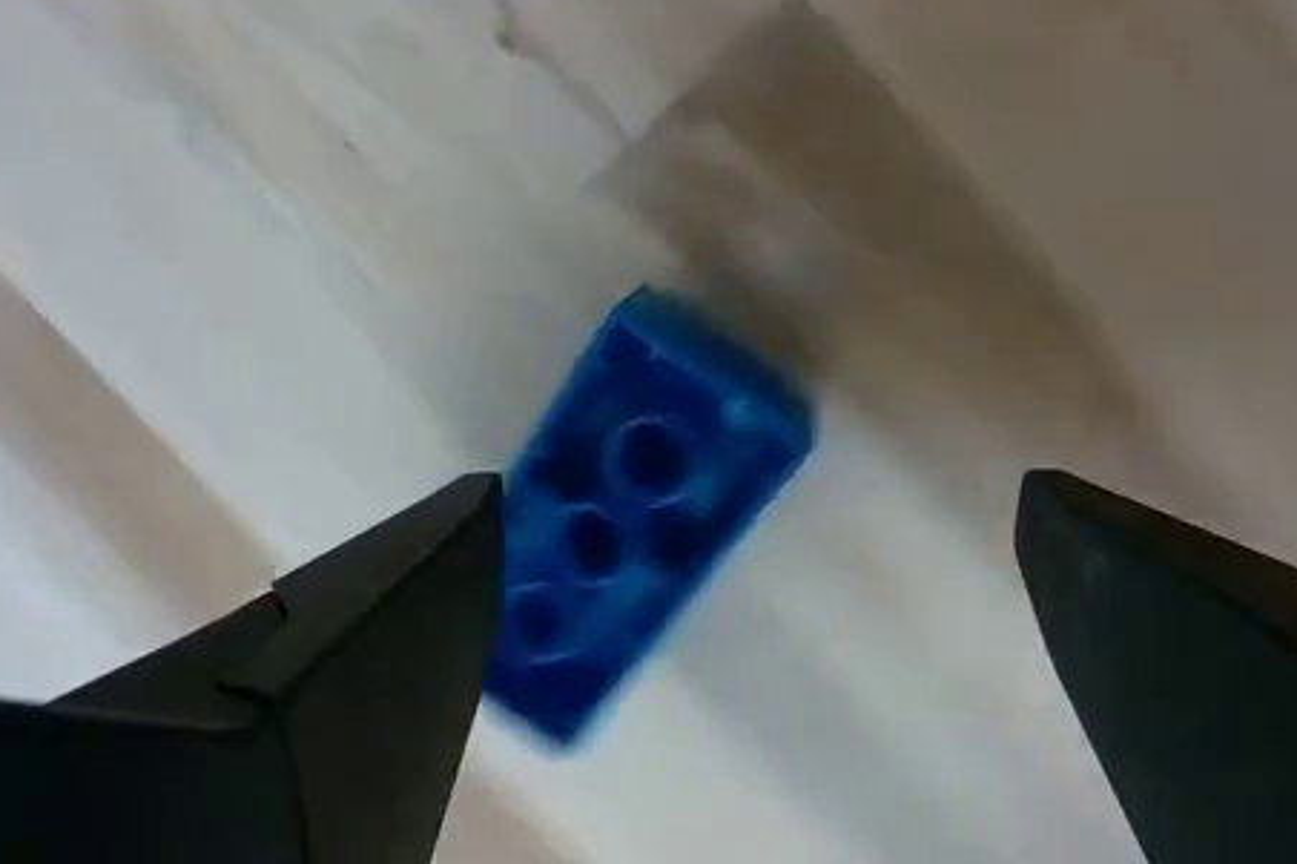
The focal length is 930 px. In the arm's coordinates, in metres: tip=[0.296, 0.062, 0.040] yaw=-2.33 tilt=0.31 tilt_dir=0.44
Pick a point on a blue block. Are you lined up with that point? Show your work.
Blue block: pixel (629, 506)
Going straight down, the gripper lands at: (785, 473)
Offset right in the image ~ -0.021 m
Offset up in the image ~ -0.006 m
Image right, in the arm's axes = (cos(yaw), sin(yaw)) = (cos(-2.33), sin(-2.33)) = (-0.688, -0.725)
Image up, in the arm's axes = (-sin(yaw), cos(yaw)) = (0.725, -0.688)
Move = offset right * image right + offset up * image up = -0.021 * (-0.688, -0.725) + (-0.006) * (0.725, -0.688) = (0.010, 0.019) m
Target = tip + move = (0.296, 0.062) + (0.010, 0.019) = (0.306, 0.081) m
Length of the move = sqrt(0.010**2 + 0.019**2) = 0.021 m
Lined up (within 0.02 m)? 0.021 >= 0.02, so no
